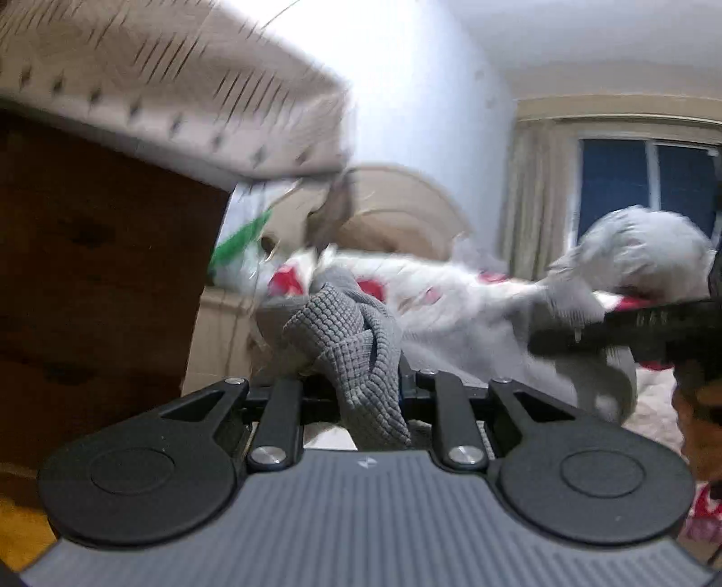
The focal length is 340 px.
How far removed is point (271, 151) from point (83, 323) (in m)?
0.319

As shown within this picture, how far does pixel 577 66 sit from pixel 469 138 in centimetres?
106.4

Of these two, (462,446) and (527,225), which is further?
(527,225)

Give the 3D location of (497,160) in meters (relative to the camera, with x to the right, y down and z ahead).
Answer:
(0.895, -0.832, 2.059)

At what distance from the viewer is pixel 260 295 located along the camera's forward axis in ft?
2.467

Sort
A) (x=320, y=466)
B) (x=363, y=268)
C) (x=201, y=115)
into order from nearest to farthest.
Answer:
(x=320, y=466)
(x=201, y=115)
(x=363, y=268)

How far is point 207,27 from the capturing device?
0.274 m

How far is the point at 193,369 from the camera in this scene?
0.665 metres

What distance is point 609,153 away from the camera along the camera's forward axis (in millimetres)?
1706

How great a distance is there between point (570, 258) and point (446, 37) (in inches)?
65.10

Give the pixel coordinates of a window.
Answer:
[645,185]

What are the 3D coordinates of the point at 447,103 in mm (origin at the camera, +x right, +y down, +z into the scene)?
(458, -1002, 1652)

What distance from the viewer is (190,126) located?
29.9 cm

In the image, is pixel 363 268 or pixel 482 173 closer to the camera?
pixel 363 268

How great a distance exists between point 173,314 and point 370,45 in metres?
1.462

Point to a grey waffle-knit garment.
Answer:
(348, 334)

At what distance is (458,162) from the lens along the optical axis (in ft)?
5.810

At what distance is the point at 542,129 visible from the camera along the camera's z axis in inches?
80.74

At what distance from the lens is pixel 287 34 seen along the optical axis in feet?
3.340
